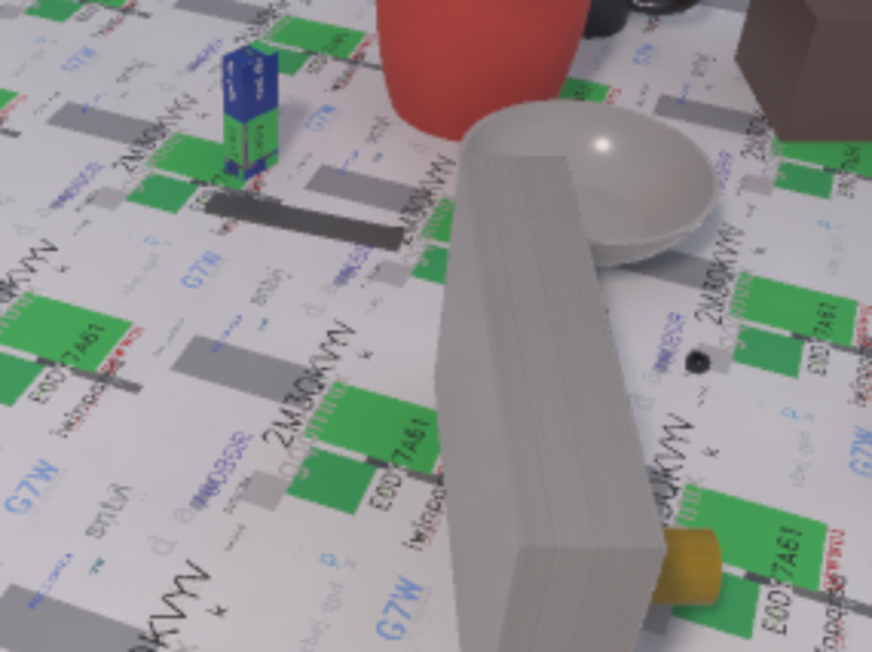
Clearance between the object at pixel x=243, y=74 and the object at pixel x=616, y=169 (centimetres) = 9.5
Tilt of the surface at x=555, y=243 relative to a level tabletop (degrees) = 0
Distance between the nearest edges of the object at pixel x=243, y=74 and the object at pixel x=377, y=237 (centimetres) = 1.7
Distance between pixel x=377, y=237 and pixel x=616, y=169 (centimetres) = 13.6
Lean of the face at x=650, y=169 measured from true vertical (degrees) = 42
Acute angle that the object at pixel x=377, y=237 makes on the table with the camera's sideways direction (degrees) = 13
